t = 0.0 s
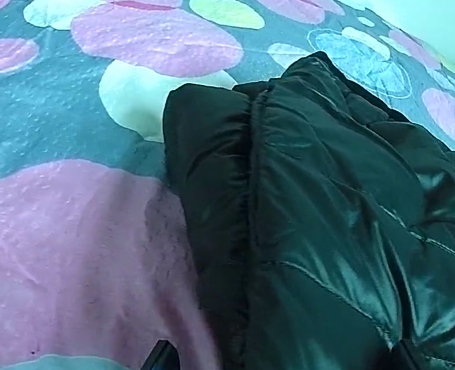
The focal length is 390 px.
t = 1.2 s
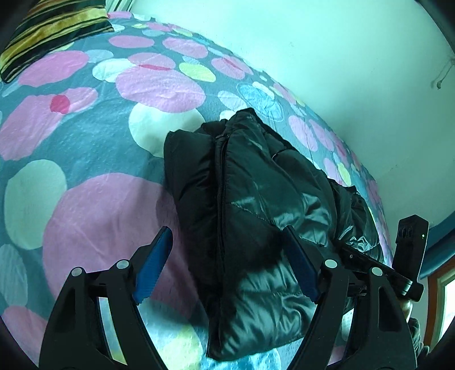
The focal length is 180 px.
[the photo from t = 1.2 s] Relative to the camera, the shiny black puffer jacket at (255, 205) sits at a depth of 12 cm.
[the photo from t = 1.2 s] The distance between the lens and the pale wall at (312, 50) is 53 cm.
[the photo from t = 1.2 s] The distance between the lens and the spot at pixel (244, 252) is 11 cm.
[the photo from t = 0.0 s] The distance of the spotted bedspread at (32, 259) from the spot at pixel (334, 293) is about 13 cm.
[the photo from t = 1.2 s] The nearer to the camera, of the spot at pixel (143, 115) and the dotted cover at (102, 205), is the dotted cover at (102, 205).
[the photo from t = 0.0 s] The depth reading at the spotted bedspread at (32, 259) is 15 cm.
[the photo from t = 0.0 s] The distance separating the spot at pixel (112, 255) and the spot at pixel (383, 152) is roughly 13 cm.
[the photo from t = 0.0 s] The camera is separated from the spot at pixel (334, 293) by 11 cm.
